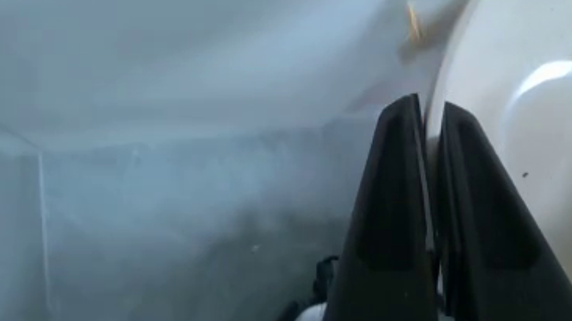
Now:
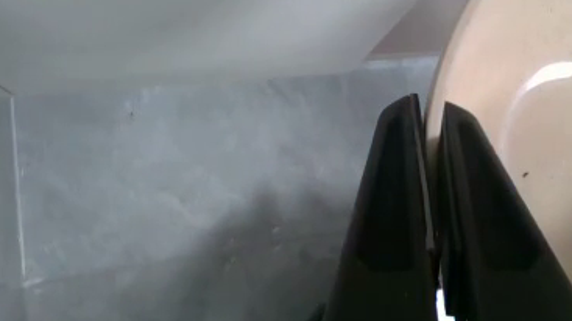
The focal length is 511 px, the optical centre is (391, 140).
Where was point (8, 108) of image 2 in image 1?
[36, 158]
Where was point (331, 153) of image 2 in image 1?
[307, 189]
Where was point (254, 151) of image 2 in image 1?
[241, 189]
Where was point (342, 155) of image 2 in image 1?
[316, 190]
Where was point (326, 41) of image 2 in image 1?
[298, 111]
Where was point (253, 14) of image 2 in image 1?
[239, 103]
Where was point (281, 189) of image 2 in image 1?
[264, 221]
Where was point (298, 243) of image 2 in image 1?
[278, 267]
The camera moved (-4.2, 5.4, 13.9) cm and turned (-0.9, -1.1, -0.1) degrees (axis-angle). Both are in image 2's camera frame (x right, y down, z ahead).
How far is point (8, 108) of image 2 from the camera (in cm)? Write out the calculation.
Match in image 1: (36, 158)
Lens distortion: too large to triangulate
Depth by eye ≈ 62.0 cm
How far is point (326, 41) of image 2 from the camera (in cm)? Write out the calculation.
Match in image 1: (298, 111)
Lens distortion: small
Corrected for the turn = (298, 111) rotated by (0.9, 1.1, 0.1) degrees = (308, 103)
Disparity in y = 103 − 41 = 62 px
Pixels from centre = 103 − 140 = -37 px
Depth = (focal length × move down − pixels from centre × move ahead) / disparity = (511 × 5.4 − (-37) × 13.9) / 62 = (2759.4 − (-514.3)) / 62 = 3273.7 / 62 = 52.8 cm
